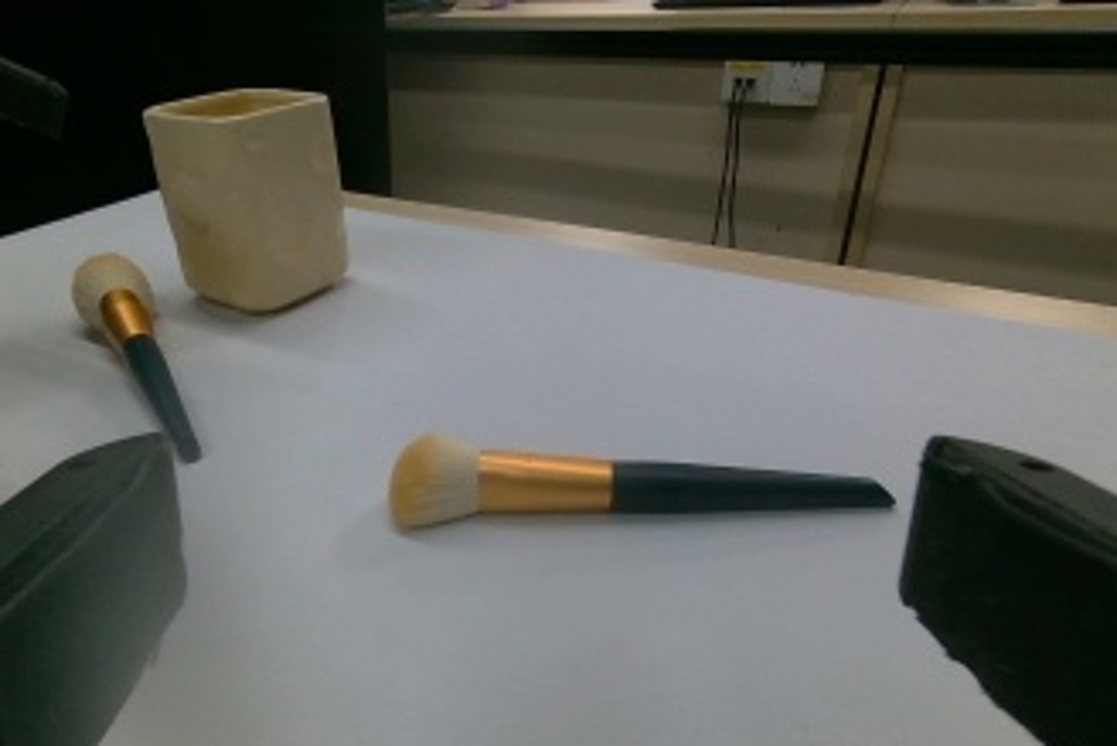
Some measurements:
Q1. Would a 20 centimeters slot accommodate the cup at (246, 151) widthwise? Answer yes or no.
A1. yes

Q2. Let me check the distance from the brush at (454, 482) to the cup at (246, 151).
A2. I'd say 224 millimeters.

